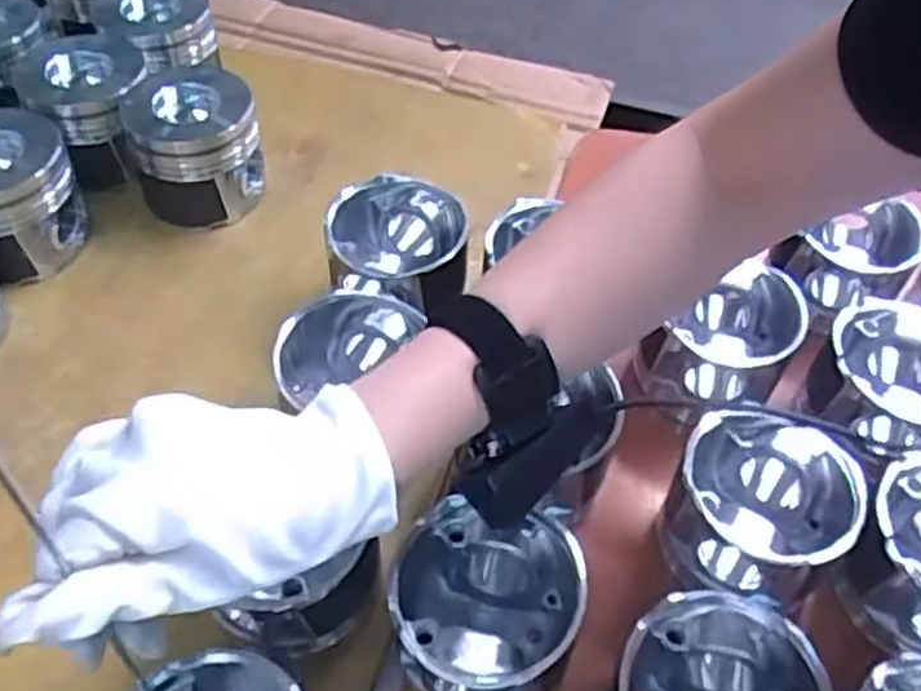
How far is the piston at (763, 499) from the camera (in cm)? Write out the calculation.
Edges: (671, 484), (861, 534)
Real size ≈ 11.0 cm
Size in pixels = √((861 − 671)² + (534 − 484)²) = 196 px
Focal length ≈ 860 px
Depth = focal length × real size ÷ size in pixels = 860 × 11.0 ÷ 196 = 48.3 cm
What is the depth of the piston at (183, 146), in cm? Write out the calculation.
Edges: (192, 68), (192, 227)
Real size ≈ 12.3 cm
Size in pixels = 227 − 68 = 159 px
Depth = focal length × real size ÷ size in pixels = 860 × 12.3 ÷ 159 = 66.5 cm
